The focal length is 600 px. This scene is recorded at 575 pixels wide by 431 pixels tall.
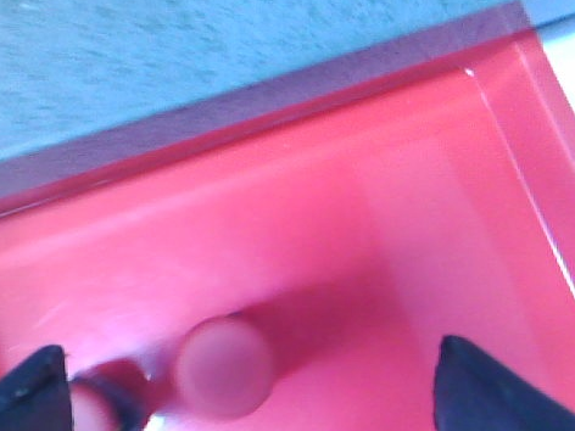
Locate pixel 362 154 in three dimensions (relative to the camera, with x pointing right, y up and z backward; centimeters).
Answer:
(4.1, 3.4, -33.1)

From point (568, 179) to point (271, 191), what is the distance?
0.153m

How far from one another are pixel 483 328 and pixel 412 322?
0.037 m

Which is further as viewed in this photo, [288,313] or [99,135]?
[288,313]

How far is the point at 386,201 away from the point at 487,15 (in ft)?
0.349

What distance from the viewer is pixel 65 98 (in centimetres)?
22.0

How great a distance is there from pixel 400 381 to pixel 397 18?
6.87 inches

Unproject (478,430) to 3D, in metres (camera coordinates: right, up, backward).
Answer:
(0.030, -0.034, -0.098)

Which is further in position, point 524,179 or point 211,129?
point 524,179

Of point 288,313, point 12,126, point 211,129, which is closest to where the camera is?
point 12,126

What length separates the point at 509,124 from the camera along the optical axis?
0.342 metres

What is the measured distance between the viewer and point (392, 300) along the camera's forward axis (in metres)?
0.316

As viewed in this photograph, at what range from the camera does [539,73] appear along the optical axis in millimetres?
321

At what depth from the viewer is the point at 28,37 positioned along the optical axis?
0.733 ft

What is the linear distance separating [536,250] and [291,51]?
0.183 meters

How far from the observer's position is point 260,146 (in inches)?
12.72

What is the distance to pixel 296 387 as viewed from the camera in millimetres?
300

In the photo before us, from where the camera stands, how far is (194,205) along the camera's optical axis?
313mm

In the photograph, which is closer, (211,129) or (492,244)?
(211,129)

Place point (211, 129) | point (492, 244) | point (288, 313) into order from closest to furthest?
1. point (211, 129)
2. point (288, 313)
3. point (492, 244)

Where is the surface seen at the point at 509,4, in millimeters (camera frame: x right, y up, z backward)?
(91, 87, -257)

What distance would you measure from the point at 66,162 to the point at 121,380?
0.113 meters

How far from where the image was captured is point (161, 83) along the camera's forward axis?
0.226m
